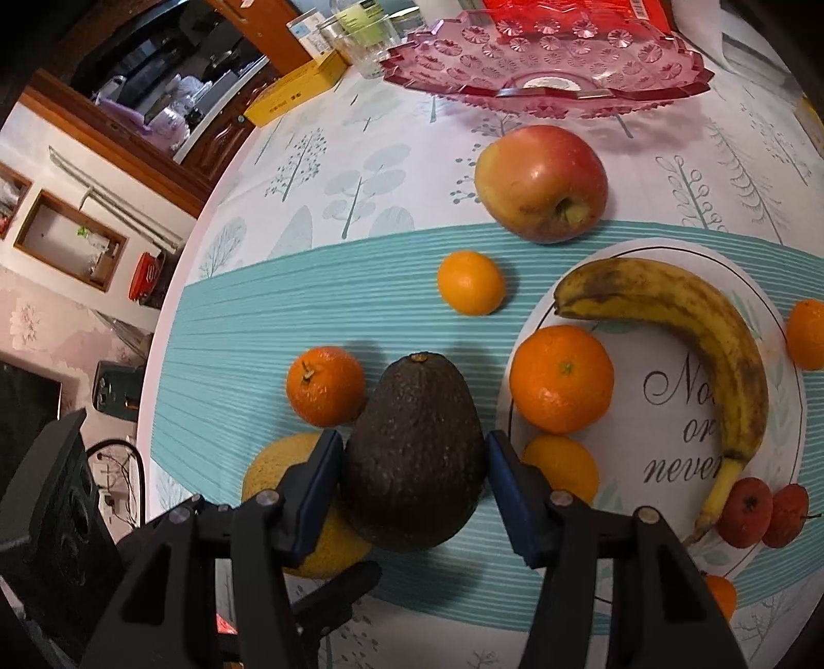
Input: Shifting the orange at (562, 377) which way, left or right in the camera view, would widen the horizontal gap between it and the avocado at (413, 475)?
Output: right
Input: Someone behind the camera is looking at the orange at (562, 377). Which way should they turn their head to see the avocado at (413, 475), left or right?
Output: left
